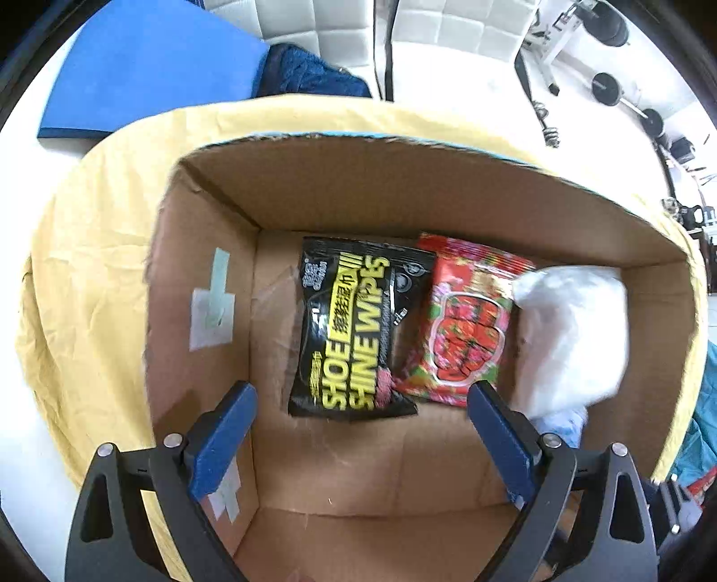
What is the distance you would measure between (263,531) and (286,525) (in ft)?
0.065

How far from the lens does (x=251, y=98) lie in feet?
1.356

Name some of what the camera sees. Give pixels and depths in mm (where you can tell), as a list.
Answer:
- red snack packet (466,323): 148 mm
- open cardboard box (215,278): 126 mm
- yellow cloth (90,268)
- white soft pouch (573,336): 121 mm

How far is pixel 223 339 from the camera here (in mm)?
138

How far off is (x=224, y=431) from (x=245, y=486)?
122 mm

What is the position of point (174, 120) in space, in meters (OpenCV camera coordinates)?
(-0.176, -0.179, 0.181)

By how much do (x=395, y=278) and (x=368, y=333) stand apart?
34mm

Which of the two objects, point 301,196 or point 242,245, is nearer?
point 301,196

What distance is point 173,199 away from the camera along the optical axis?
0.085m

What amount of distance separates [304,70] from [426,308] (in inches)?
22.58

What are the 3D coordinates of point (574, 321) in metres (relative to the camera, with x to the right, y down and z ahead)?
(0.124, 0.009, 0.121)

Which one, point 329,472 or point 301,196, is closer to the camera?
point 301,196

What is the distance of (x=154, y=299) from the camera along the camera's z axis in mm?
82

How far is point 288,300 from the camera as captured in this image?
0.176 meters

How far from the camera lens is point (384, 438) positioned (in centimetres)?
17.7

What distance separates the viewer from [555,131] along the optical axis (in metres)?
0.820

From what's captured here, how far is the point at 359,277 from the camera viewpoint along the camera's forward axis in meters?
0.152
